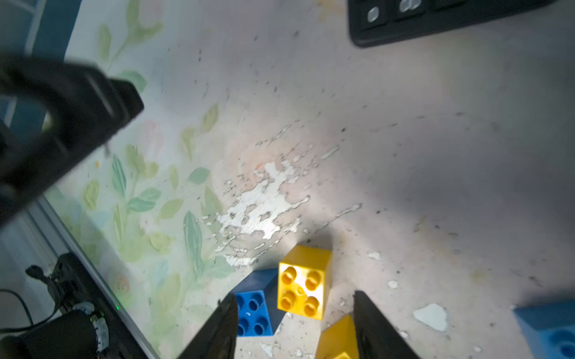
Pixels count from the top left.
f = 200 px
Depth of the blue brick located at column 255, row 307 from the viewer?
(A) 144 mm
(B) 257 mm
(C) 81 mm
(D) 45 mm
A
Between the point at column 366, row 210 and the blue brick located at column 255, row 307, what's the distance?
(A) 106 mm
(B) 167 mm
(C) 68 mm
A
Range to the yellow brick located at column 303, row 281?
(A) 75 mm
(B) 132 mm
B
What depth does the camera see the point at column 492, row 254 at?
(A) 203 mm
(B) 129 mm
B
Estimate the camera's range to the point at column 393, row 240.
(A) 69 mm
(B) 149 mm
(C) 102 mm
B
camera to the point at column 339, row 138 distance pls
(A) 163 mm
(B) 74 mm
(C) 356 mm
A
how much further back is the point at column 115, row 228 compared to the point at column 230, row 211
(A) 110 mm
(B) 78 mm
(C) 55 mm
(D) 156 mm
C
